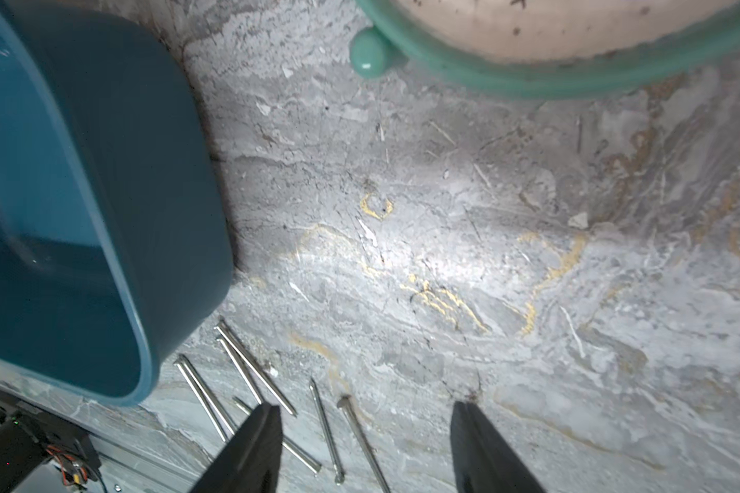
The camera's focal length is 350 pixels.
Prompt: on the wrist cam picture how far up or down is the green clock from where the fingers aim
(Unit: m) Answer in JSON. Use signs: + is down.
Response: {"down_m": -0.094}

Prompt: Is the green clock right of the gripper or left of it? Answer in JSON.
Response: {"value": "right"}

Prompt: how far away is the green clock from the camera in this shot
(Unit: m) Answer in JSON.
Response: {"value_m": 0.082}

